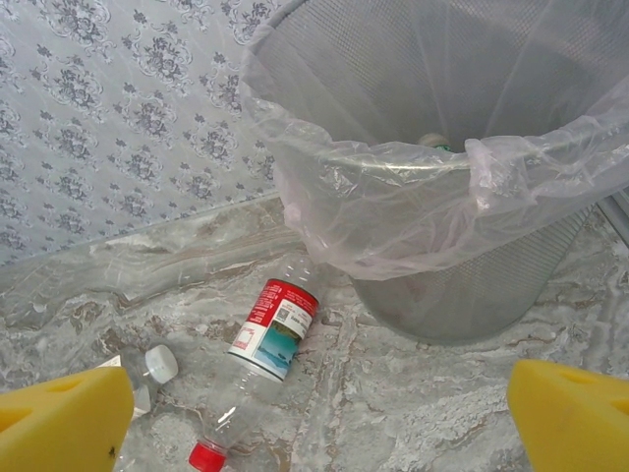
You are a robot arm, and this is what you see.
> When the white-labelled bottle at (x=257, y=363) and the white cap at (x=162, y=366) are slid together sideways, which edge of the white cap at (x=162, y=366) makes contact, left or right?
Right
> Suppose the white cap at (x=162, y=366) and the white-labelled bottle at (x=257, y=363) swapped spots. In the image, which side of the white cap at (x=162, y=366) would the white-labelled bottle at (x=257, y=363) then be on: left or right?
Left
